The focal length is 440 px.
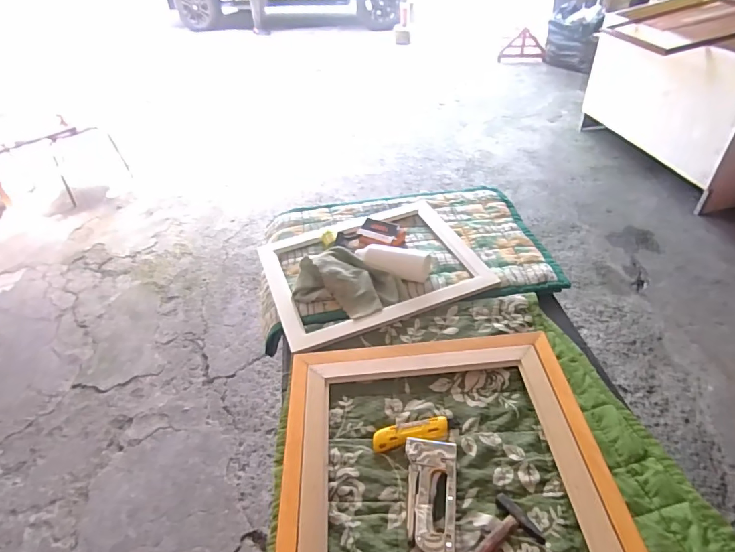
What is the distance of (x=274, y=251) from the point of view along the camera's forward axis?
3.711ft

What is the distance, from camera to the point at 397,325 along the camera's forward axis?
0.931m

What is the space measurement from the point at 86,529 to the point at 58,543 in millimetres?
90

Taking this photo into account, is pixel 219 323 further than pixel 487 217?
Yes

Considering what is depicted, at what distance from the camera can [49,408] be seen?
6.086 ft

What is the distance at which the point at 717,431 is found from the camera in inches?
60.79

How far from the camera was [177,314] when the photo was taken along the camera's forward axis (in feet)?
7.131

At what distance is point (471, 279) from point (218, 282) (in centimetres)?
170.3

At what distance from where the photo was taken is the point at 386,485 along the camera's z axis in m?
0.688

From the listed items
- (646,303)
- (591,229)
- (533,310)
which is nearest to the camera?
(533,310)

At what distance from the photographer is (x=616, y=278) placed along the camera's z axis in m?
2.192

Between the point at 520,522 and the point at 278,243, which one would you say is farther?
the point at 278,243

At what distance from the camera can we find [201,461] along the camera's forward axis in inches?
62.82

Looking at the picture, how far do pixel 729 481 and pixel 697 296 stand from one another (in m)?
0.891

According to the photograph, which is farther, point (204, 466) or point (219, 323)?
point (219, 323)

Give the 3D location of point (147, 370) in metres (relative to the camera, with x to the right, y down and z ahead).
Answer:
(-0.968, 0.414, 1.952)

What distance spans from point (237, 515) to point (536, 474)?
112.9 centimetres

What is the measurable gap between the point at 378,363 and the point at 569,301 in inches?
60.57

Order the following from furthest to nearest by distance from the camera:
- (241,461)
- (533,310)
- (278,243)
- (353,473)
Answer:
(241,461) > (278,243) > (533,310) > (353,473)

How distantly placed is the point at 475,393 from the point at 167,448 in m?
1.335

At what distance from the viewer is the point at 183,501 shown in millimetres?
1500

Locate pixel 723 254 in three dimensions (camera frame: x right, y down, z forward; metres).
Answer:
(1.804, -0.107, 2.243)

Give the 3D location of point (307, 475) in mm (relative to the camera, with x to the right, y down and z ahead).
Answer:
(-93, 309, 688)
